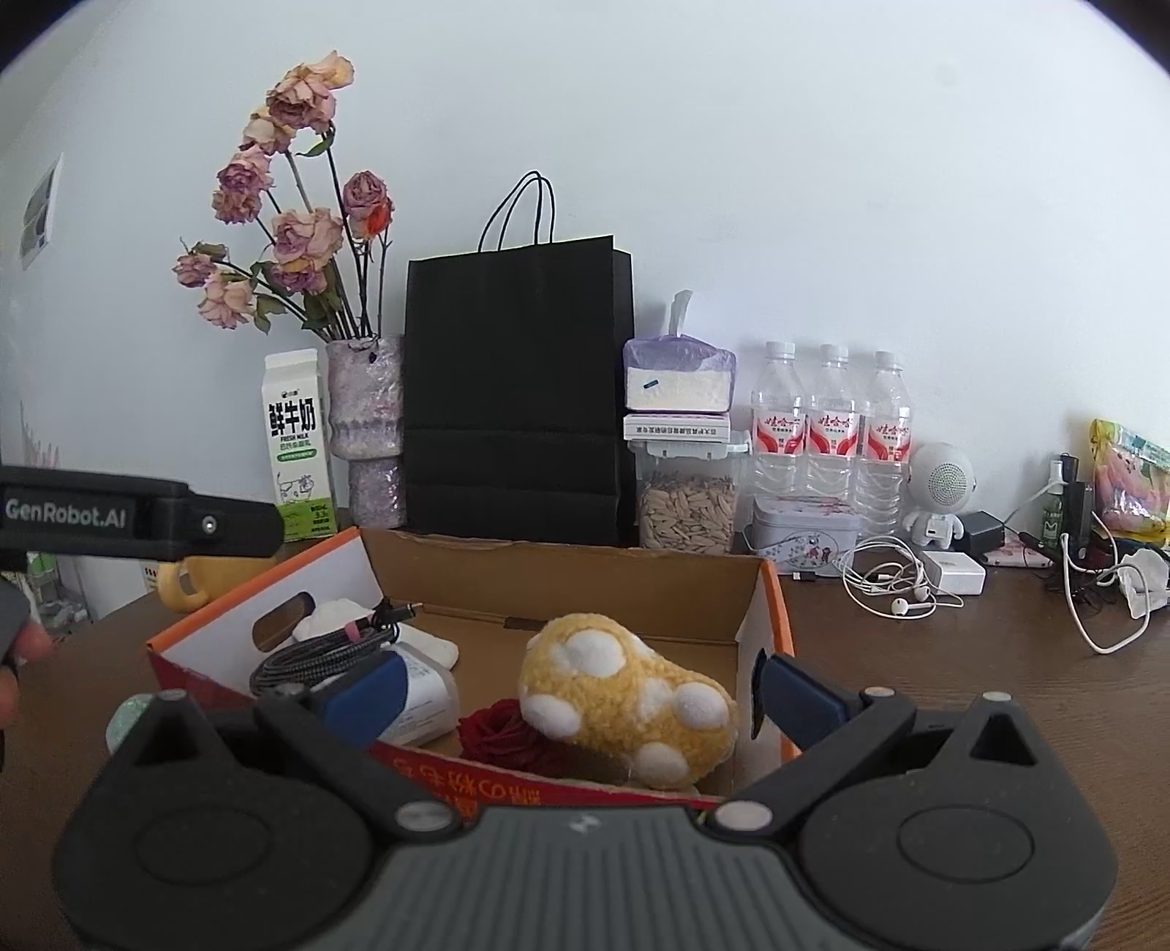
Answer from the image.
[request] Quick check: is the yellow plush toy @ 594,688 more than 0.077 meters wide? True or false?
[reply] false
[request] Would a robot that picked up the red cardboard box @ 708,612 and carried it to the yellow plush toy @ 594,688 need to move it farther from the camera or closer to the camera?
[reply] closer
